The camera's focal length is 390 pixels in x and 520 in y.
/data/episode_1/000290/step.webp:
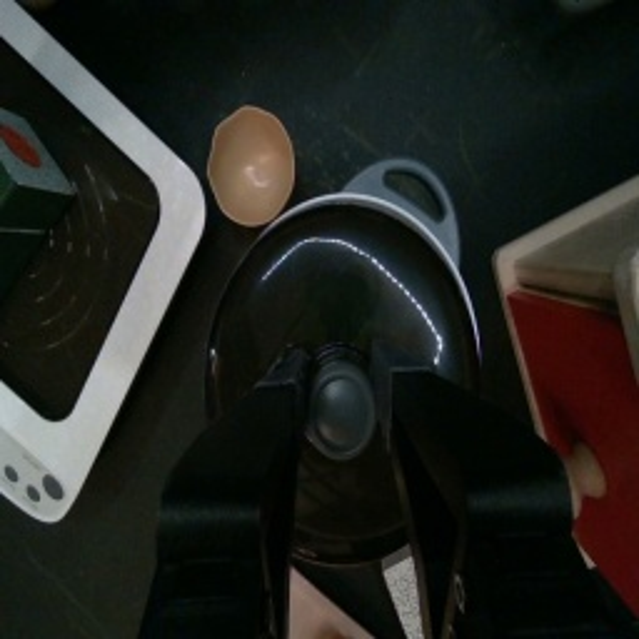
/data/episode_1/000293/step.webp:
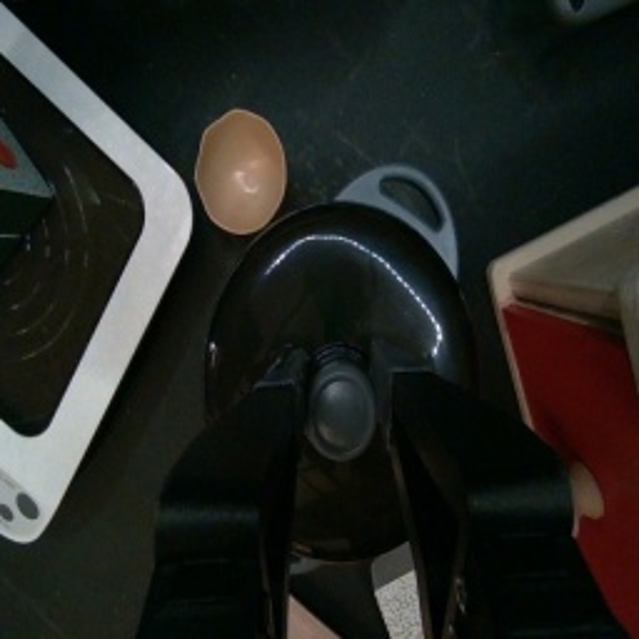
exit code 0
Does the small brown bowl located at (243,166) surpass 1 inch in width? yes
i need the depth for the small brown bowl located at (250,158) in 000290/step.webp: Maybe 8.1 inches.
